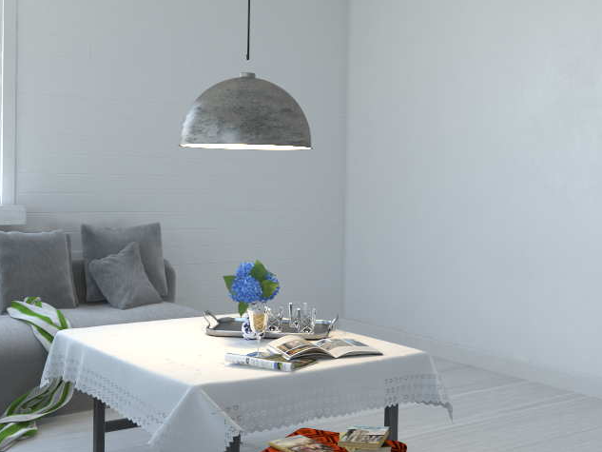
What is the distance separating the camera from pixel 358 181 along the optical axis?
787 centimetres

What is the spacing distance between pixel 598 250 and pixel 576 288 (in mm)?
329

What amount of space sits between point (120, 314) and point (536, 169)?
3.13 metres

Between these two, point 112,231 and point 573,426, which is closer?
point 573,426

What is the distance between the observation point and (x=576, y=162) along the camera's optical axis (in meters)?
5.81

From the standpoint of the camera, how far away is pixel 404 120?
7308 millimetres

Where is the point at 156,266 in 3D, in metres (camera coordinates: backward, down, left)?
(-6.42, 0.31, 1.08)

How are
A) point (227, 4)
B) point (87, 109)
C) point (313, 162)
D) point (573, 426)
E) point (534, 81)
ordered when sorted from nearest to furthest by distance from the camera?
point (573, 426), point (534, 81), point (87, 109), point (227, 4), point (313, 162)

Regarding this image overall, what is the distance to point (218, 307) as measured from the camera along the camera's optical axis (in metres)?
7.36

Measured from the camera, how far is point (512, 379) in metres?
6.21

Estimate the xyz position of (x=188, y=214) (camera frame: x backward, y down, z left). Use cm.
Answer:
(-715, -10, 94)

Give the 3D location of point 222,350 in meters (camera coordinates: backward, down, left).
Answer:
(-3.65, 0.53, 0.34)

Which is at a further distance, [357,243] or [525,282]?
[357,243]

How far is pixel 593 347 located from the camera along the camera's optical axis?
5.73 m

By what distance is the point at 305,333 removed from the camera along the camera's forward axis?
153 inches

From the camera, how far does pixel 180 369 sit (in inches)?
129

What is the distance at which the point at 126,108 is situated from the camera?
6.80 m

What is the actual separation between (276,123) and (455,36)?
368 centimetres

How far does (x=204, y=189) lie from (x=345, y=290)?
1.76 m

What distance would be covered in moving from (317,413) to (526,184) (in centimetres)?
349

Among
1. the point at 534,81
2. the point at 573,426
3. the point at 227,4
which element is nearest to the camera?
the point at 573,426

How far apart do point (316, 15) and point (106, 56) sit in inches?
81.9
